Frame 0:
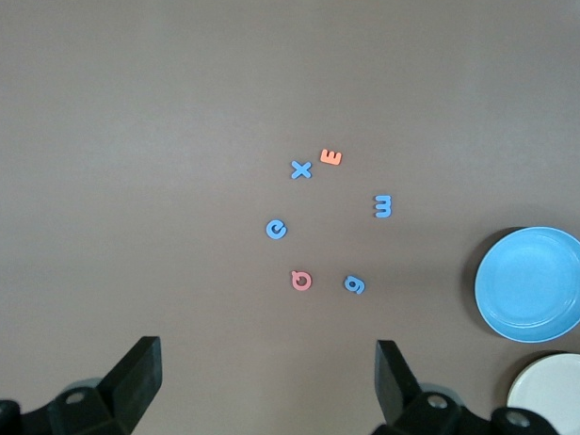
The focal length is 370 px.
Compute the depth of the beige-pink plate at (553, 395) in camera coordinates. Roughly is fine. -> 634 mm.
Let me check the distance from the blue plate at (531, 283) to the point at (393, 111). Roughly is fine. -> 378 mm.
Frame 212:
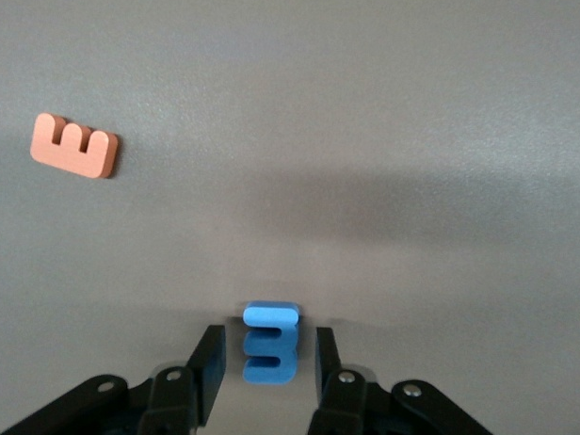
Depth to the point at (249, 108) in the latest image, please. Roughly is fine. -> 153 mm.
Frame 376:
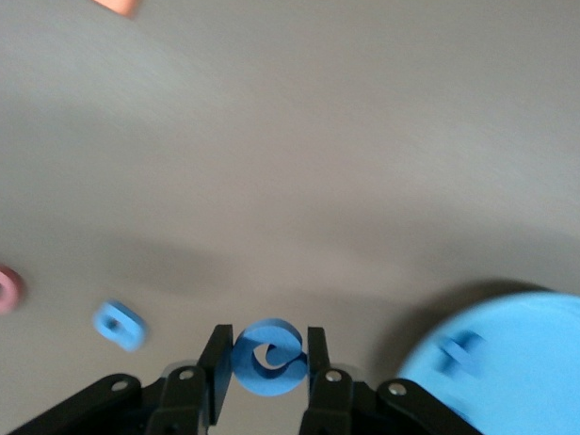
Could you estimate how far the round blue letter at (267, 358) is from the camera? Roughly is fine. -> 151 mm.
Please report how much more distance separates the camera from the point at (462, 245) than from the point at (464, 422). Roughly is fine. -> 160 mm.
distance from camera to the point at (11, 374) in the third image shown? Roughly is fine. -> 272 mm.
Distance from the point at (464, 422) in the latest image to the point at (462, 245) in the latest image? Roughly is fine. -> 180 mm.
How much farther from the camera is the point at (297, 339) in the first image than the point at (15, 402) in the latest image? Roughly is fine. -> 367 mm.
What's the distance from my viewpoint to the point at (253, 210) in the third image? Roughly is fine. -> 249 mm.
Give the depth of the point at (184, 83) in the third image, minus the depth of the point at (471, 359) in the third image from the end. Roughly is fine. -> -404 mm.
